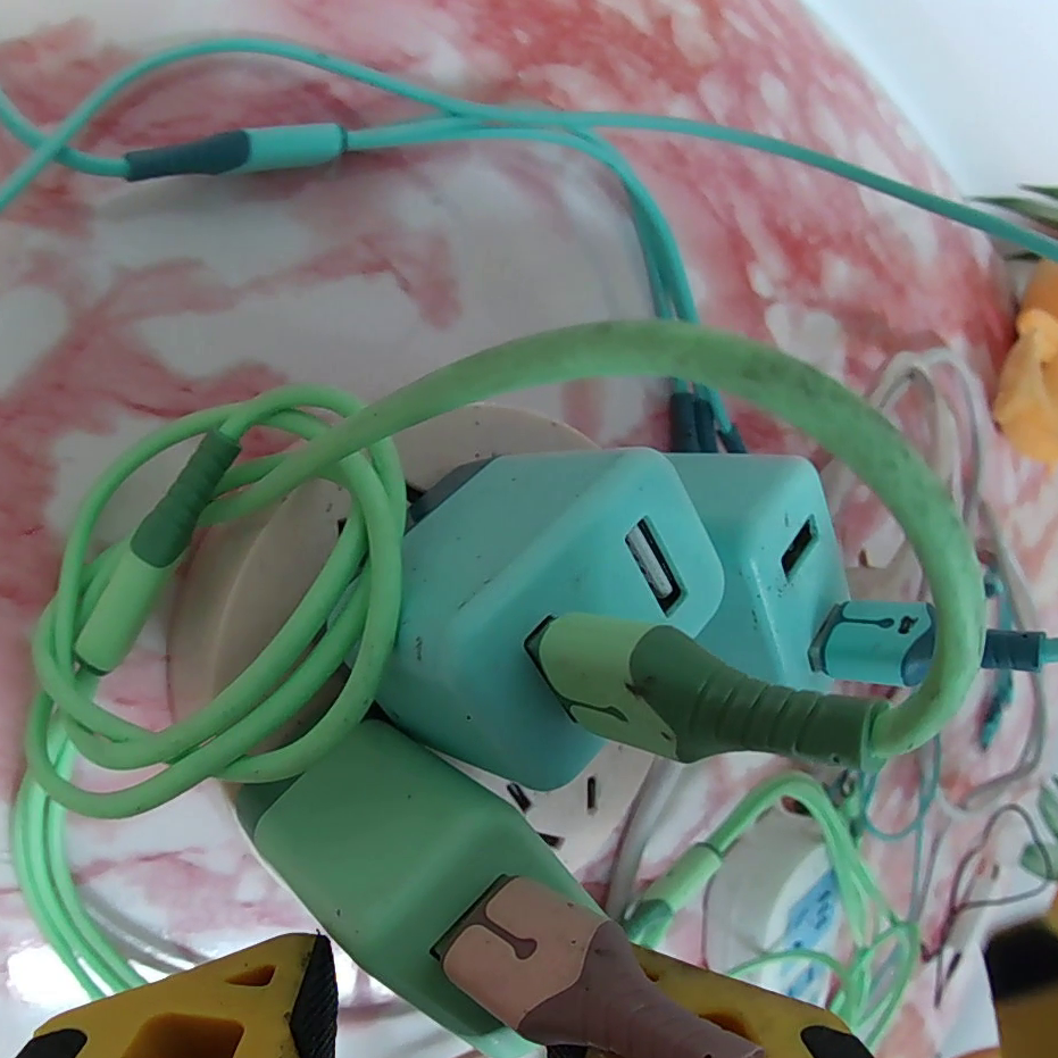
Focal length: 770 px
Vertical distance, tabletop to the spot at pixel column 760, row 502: 7.3 centimeters
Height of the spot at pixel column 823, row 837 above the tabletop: 2.7 centimeters
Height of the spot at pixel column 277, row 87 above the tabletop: 0.0 centimeters
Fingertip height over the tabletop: 6.2 centimeters
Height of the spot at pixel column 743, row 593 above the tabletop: 7.3 centimeters
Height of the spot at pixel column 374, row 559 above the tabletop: 5.8 centimeters
